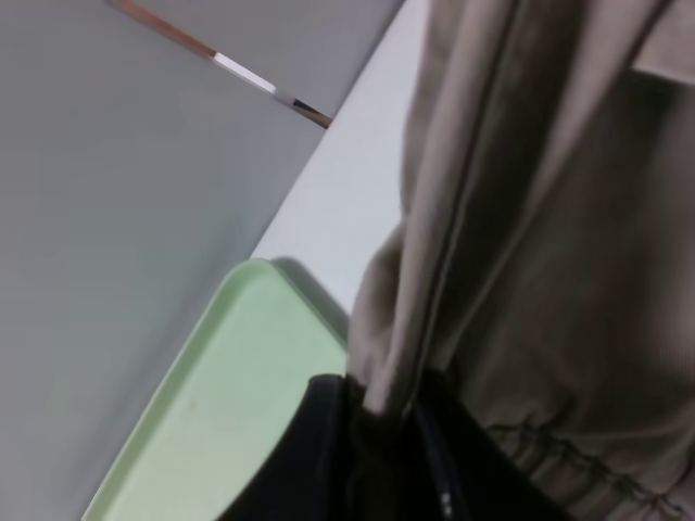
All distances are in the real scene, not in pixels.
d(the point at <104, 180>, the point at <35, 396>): 141 mm
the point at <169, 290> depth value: 386 mm
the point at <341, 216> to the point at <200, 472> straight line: 161 mm
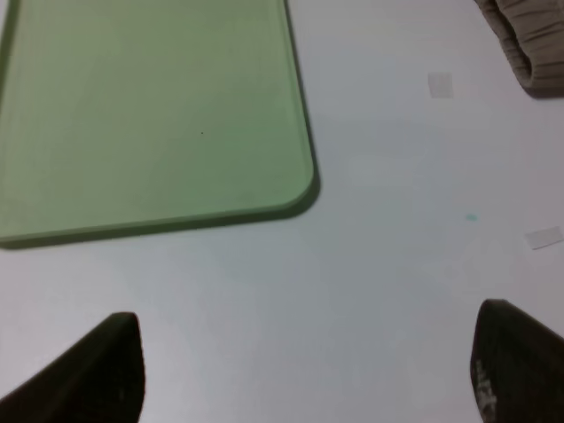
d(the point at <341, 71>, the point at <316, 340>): 245 mm
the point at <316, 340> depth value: 349 mm
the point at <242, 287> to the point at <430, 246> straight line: 135 mm
